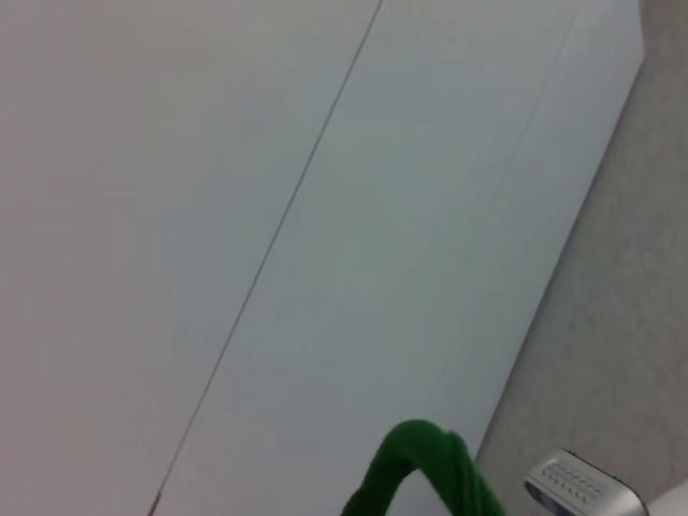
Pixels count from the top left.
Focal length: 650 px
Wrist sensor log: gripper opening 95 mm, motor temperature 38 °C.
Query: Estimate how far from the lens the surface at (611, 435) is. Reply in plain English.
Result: Approximately 1.013 m.
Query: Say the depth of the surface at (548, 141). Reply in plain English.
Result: The camera is 0.914 m from the surface at (548, 141).
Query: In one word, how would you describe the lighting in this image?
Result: Dim
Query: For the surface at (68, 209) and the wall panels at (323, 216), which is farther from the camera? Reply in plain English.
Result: The wall panels at (323, 216), by depth.
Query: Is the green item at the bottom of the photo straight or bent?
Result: The green item is bent into an arch.
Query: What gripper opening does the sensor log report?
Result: The reported gripper opening is 95 mm.
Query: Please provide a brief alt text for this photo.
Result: Tilted view of pale panels and a green arched object
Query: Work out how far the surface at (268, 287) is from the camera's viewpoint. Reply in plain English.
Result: I'd say 0.515 m.
